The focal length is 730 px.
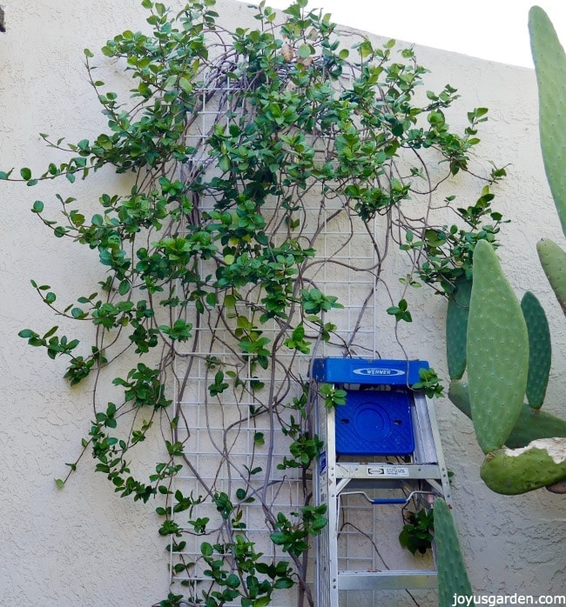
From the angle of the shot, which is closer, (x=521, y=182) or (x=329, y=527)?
(x=329, y=527)

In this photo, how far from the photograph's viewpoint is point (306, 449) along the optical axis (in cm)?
296

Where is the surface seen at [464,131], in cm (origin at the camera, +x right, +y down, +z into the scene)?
(85, -81, 343)

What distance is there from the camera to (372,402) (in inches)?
115

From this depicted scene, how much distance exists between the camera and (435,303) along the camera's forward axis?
10.9 ft

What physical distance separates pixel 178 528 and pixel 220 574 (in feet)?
0.99

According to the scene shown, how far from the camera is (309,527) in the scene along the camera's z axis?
2748 mm

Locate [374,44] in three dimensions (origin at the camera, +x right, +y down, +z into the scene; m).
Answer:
(0.45, -1.27, 3.58)

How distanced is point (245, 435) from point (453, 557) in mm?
1139

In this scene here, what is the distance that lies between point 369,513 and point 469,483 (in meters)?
0.45

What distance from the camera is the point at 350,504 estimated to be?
313cm

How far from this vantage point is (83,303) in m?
3.38

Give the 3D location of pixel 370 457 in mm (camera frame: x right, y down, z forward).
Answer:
(378, 667, 3143)

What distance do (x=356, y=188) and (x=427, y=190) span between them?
0.55 meters

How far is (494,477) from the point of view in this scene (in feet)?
6.96

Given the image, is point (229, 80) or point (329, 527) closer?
point (329, 527)

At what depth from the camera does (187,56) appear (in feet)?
10.5

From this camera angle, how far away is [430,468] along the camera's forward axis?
2.79 m

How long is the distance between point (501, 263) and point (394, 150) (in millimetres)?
794

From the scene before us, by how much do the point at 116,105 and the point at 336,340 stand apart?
1562 mm
